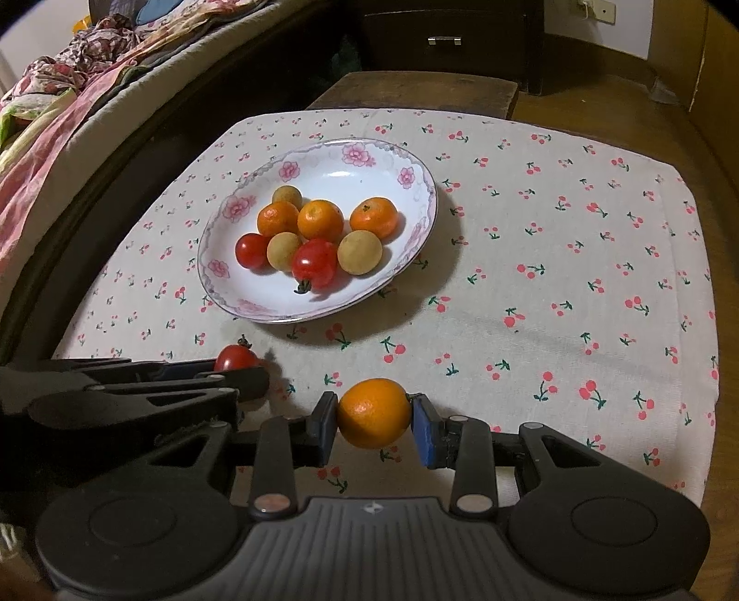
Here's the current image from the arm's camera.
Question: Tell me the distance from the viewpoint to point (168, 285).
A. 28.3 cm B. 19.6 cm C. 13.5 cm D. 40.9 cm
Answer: A

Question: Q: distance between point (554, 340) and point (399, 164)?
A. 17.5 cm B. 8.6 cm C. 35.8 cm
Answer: A

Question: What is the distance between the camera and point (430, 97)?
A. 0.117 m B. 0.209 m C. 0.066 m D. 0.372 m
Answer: D

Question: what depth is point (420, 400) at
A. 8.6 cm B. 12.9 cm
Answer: B

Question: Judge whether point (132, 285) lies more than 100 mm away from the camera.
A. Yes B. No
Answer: A

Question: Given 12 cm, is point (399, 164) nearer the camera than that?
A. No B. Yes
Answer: A

